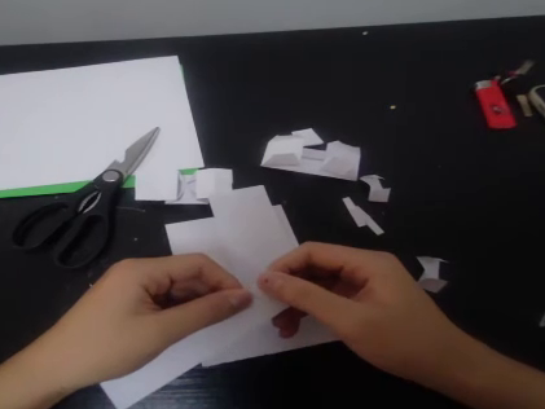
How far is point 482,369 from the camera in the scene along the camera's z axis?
0.24 metres

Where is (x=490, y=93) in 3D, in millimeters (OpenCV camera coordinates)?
(219, -152, 458)

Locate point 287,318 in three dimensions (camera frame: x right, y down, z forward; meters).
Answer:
(0.008, 0.099, 0.279)

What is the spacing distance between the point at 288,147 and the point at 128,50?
1.10 metres

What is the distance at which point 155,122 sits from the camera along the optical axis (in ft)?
1.31

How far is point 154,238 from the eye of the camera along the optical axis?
1.128 ft

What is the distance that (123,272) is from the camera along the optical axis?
23.9 cm

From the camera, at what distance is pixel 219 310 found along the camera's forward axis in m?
0.25

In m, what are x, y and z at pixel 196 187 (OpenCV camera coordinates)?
(-0.069, -0.021, 0.360)

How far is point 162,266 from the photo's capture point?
0.25 metres

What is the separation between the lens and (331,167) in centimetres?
38.4

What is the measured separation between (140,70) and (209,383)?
0.53 meters

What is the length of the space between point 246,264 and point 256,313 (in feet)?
0.23

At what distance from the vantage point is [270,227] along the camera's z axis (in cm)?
35.1

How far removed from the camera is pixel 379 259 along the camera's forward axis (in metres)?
0.27
